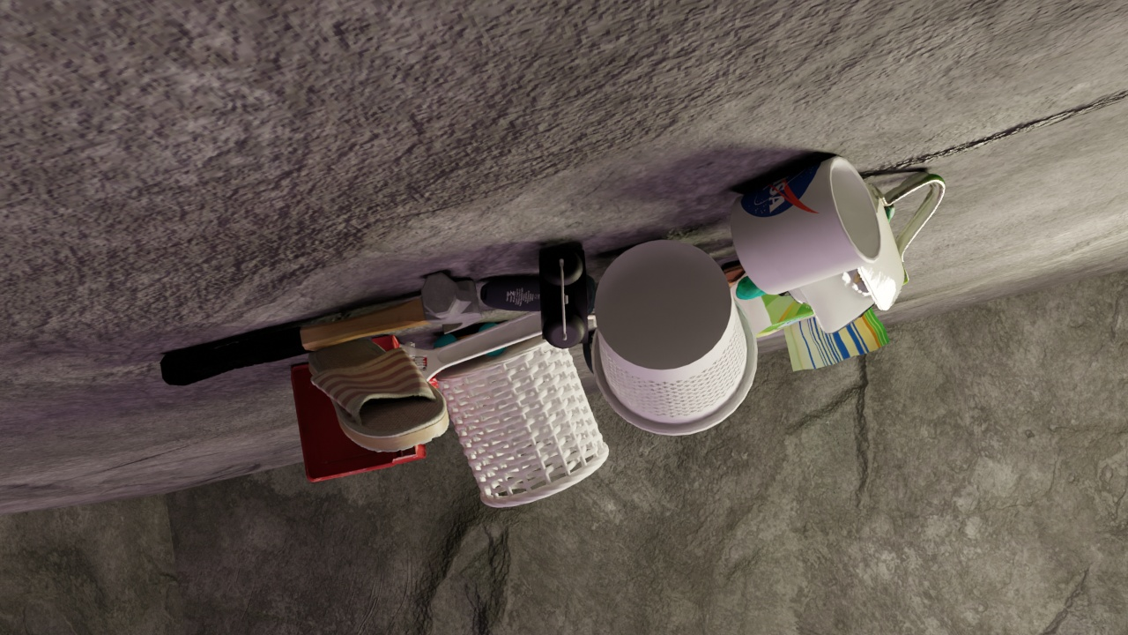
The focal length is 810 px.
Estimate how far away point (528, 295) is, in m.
0.825
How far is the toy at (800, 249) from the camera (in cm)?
90.8
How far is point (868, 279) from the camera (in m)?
0.746
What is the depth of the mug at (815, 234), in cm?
68.8
